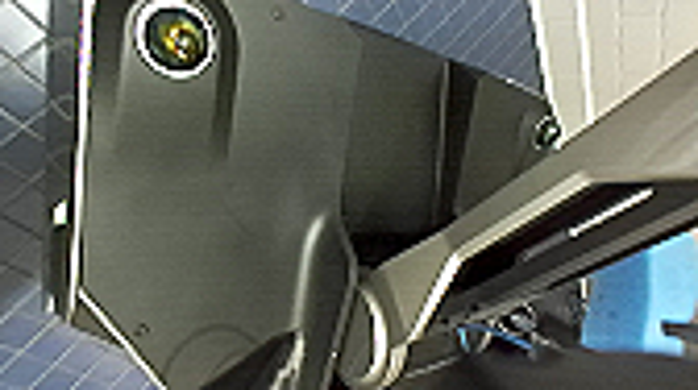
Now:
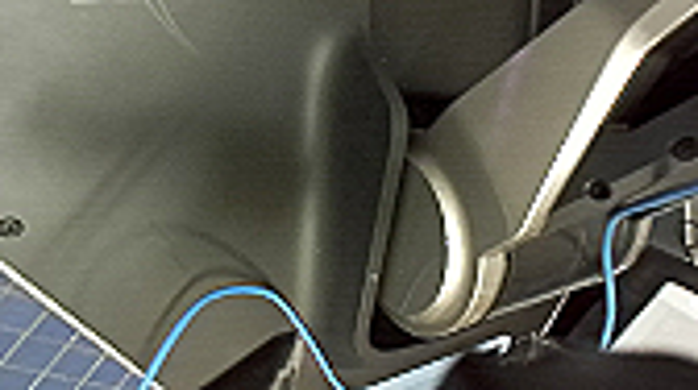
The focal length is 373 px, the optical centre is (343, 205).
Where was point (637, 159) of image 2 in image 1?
[458, 309]
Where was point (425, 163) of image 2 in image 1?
[368, 292]
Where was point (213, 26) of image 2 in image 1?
[258, 219]
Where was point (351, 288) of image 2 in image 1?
[319, 360]
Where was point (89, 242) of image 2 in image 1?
[178, 336]
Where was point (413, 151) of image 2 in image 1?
[362, 283]
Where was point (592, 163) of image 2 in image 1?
[441, 307]
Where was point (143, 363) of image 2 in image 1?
out of view
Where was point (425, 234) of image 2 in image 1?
[365, 332]
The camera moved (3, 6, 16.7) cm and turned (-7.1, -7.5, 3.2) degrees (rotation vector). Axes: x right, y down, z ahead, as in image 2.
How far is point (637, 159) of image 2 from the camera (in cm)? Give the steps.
Same point in image 1: (458, 309)
Lens distortion: small
Corrected for the turn = (458, 309) rotated by (7.1, 7.5, -3.2) degrees = (515, 257)
Disparity in x = 515 − 637 = -122 px
Pixels from centre = 515 − 343 = 172 px
Depth = (focal length × move right − pixels from centre × move ahead) ÷ disparity = (373 × 3 − 172 × 16.7) ÷ (-122) = (1119 − 2872.4) ÷ (-122) = -1753.4 ÷ (-122) = 14.4 cm
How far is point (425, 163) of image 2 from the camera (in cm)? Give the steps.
Same point in image 1: (368, 292)
Lens distortion: small
Corrected for the turn = (368, 292) rotated by (7.1, 7.5, -3.2) degrees = (420, 243)
Disparity in y = 243 − 163 = 80 px
Pixels from centre = 243 − 205 = 38 px
Depth = (focal length × move down − pixels from centre × move ahead) ÷ disparity = (373 × 6 − 38 × 16.7) ÷ 80 = (2238 − 634.6) ÷ 80 = 1603.4 ÷ 80 = 20.0 cm
